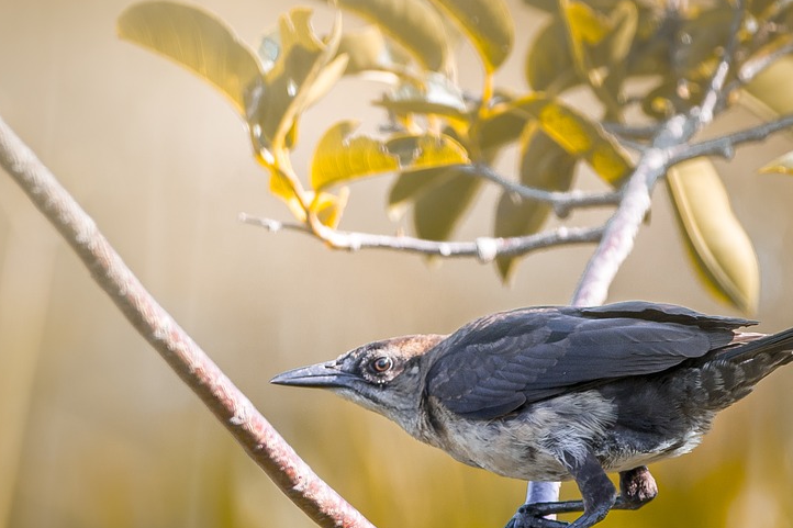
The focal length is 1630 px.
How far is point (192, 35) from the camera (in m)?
0.596
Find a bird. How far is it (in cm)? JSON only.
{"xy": [580, 395], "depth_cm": 65.7}
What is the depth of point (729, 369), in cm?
64.2
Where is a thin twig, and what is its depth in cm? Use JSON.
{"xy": [437, 248], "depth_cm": 64.2}
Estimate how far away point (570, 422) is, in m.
0.655
